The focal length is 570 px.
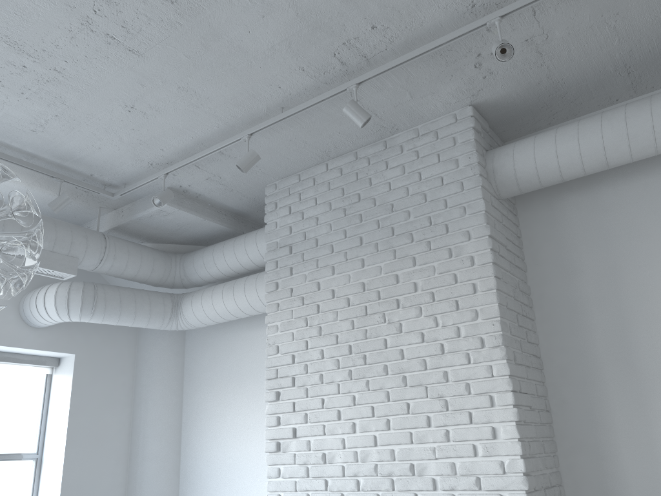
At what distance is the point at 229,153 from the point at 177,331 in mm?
2145

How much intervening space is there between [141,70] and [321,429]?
7.51 feet

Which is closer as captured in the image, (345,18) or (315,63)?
(345,18)

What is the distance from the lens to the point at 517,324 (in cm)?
320

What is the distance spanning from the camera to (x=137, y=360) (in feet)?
17.1

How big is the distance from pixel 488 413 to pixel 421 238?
1051mm

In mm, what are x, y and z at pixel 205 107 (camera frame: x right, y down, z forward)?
(-730, -820, 3344)

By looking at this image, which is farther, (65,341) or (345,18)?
(65,341)

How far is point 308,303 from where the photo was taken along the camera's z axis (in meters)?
3.78

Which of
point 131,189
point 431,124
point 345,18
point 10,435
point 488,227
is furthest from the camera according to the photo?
point 10,435

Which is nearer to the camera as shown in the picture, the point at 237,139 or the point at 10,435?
the point at 237,139

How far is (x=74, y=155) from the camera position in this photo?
3.79m

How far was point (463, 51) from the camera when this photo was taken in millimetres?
2976

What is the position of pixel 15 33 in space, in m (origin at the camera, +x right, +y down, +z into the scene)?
(-1.49, -1.01, 2.71)

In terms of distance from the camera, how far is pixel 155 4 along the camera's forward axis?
2.57 metres

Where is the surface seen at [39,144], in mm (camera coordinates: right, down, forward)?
(-1857, -660, 3647)

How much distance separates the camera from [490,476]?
2819 mm

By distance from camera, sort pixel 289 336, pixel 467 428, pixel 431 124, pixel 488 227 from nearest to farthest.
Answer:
pixel 467 428, pixel 488 227, pixel 431 124, pixel 289 336

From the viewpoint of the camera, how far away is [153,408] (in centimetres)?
501

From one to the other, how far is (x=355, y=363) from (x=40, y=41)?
2.39m

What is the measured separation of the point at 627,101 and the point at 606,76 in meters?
0.34

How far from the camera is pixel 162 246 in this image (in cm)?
503

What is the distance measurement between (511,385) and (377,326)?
872 millimetres
